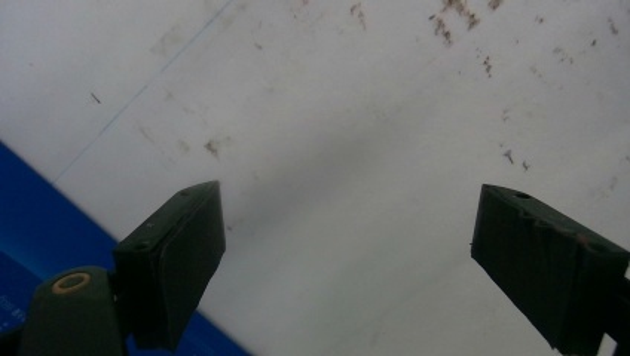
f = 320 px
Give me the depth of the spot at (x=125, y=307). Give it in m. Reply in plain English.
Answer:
In this image, the depth of the spot at (x=125, y=307) is roughly 0.064m.
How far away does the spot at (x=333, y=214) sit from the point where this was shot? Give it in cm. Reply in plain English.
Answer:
The spot at (x=333, y=214) has a depth from the camera of 16.6cm.
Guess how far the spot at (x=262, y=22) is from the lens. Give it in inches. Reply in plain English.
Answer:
The camera sees the spot at (x=262, y=22) at a depth of 5.5in.
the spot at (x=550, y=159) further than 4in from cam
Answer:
Yes.
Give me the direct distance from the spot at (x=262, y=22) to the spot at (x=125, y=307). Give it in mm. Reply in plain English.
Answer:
distance from the spot at (x=262, y=22) to the spot at (x=125, y=307) is roughly 120mm
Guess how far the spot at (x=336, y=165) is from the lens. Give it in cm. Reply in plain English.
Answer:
The spot at (x=336, y=165) has a depth from the camera of 15.8cm.
